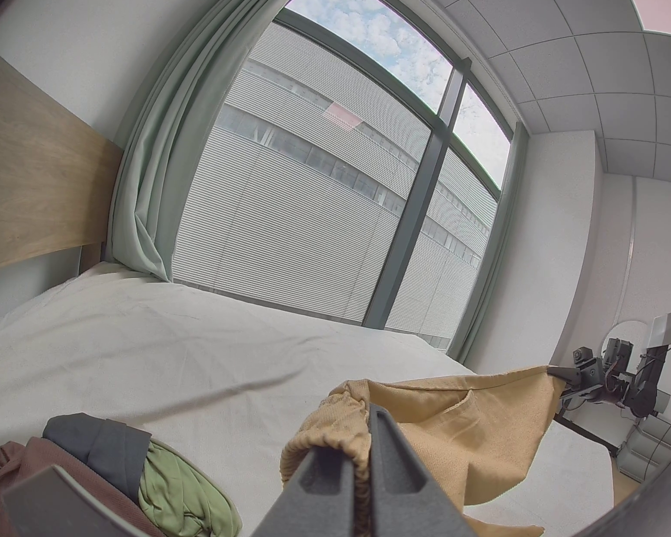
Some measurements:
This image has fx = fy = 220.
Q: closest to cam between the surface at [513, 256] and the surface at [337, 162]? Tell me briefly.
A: The surface at [337, 162] is nearer the lens.
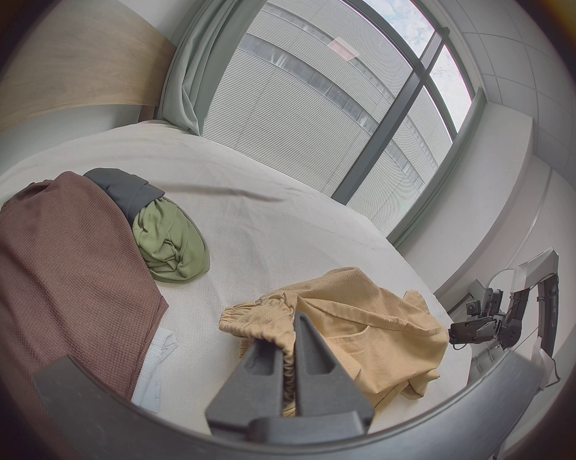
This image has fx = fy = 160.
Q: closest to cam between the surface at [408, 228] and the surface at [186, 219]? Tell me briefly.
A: The surface at [186, 219] is nearer the lens.
